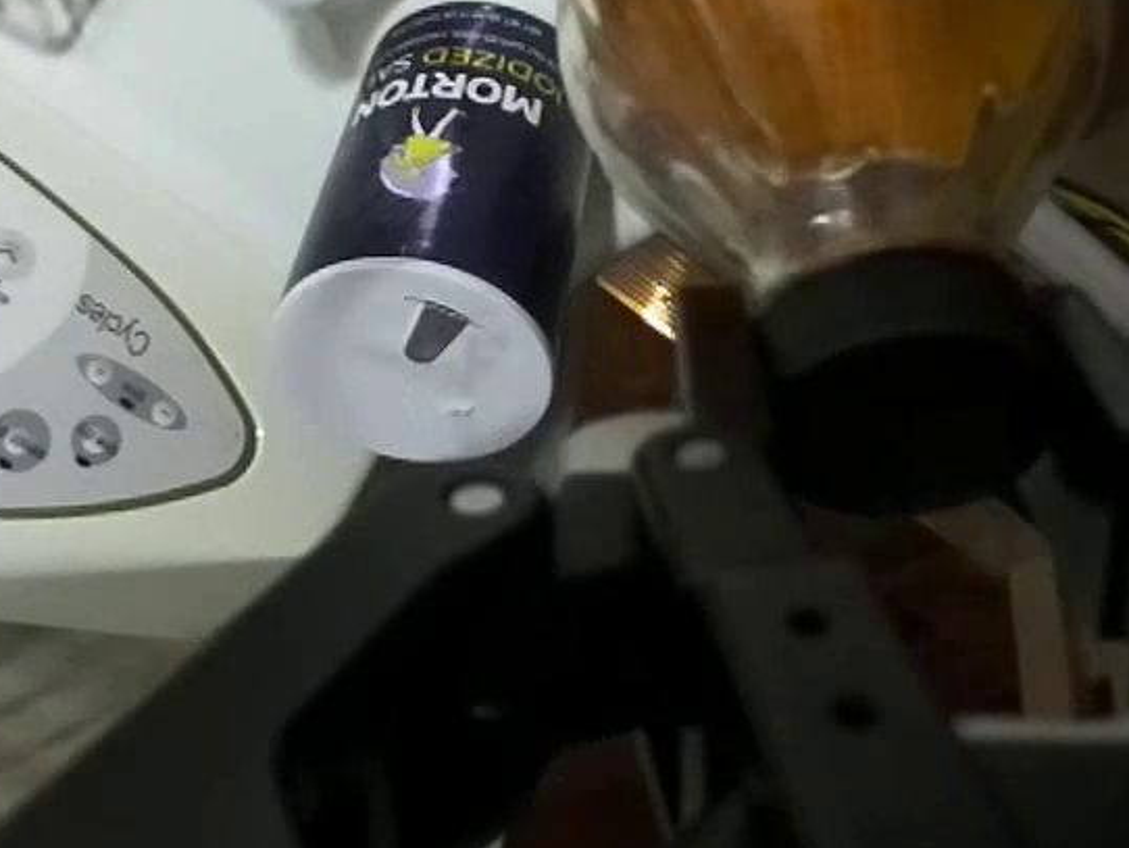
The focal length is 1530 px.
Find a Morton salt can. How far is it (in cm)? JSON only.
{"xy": [411, 328], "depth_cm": 43.5}
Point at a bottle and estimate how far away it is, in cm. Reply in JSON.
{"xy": [838, 5], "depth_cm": 16.6}
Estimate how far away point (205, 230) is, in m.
0.589
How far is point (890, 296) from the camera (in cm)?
14.8
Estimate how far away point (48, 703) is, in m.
0.780
